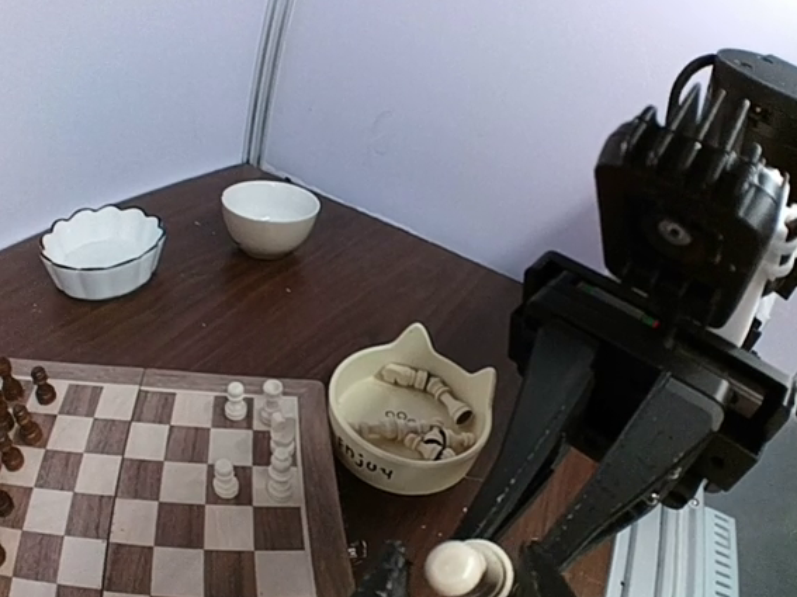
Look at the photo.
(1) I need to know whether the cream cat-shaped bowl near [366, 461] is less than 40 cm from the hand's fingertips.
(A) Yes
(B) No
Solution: A
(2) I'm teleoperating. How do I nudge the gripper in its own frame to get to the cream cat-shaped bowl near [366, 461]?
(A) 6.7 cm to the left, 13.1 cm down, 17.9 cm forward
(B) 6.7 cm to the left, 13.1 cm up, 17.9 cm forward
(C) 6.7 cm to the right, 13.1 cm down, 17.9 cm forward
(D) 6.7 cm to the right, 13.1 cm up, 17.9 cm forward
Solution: A
